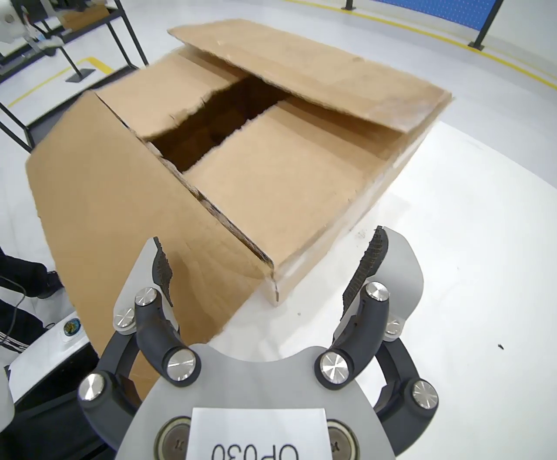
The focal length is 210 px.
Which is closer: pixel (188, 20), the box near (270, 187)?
The box near (270, 187).
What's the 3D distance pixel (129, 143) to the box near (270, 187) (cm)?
15 centimetres.
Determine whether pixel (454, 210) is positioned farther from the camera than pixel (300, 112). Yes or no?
Yes.
